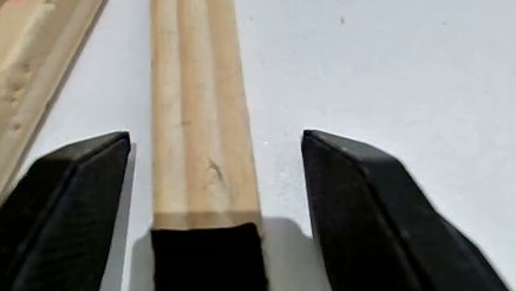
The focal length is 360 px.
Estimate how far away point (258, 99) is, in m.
0.103
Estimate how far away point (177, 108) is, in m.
0.095
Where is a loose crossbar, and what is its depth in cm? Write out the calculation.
Pixel: (198, 51)
Endpoints: (151, 112), (245, 104)
Size in pixels = √((245 − 151)² + (112 − 104)²) = 94 px
True size ≈ 2.5 cm
Depth = focal length × true size / size in pixels = 360 × 2.5 / 94 = 9.6 cm
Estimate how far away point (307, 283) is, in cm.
8.4
